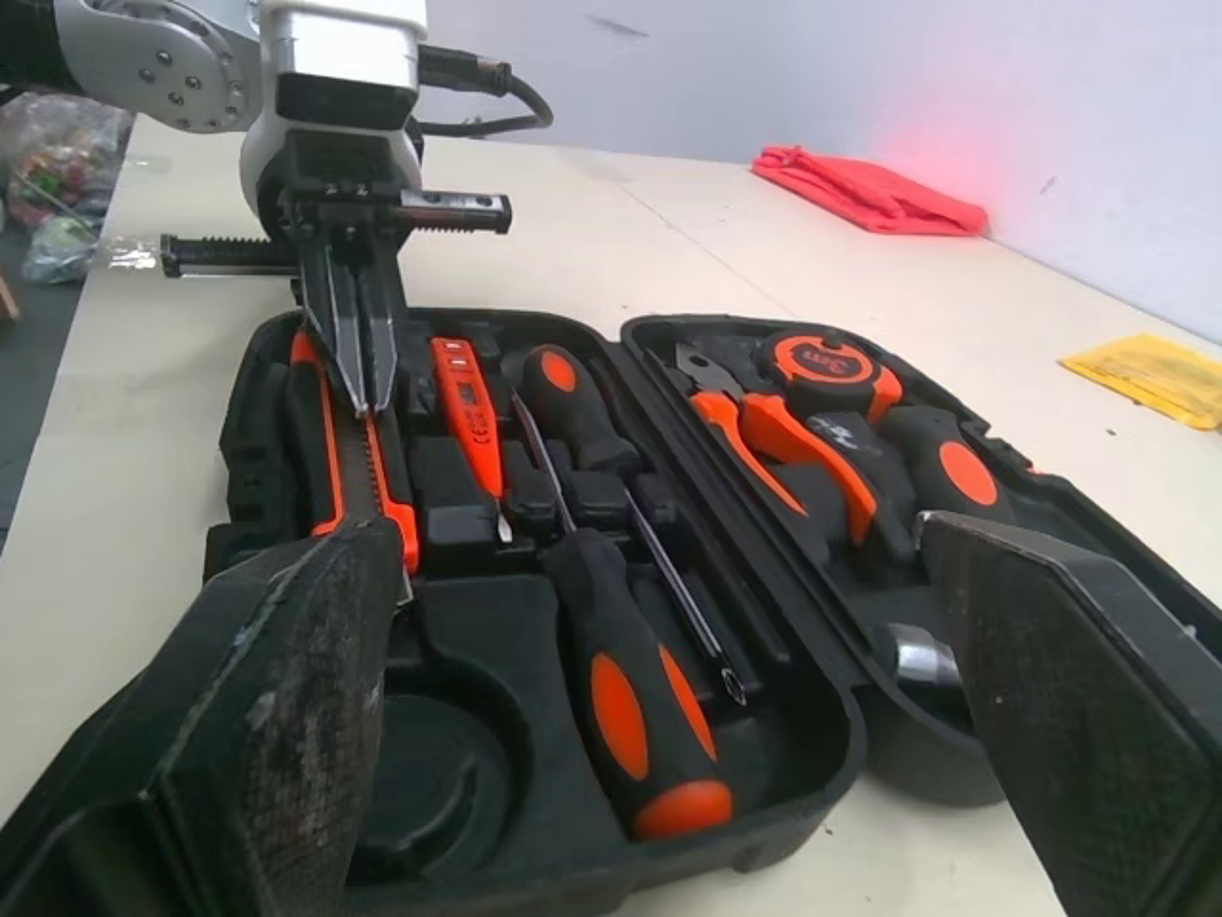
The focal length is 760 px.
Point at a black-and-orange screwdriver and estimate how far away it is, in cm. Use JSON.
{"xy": [354, 467], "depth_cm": 23.6}
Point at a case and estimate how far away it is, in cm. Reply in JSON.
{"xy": [489, 816], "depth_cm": 17.2}
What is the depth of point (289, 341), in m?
0.291
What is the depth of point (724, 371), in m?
0.366
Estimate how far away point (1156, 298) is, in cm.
68.0
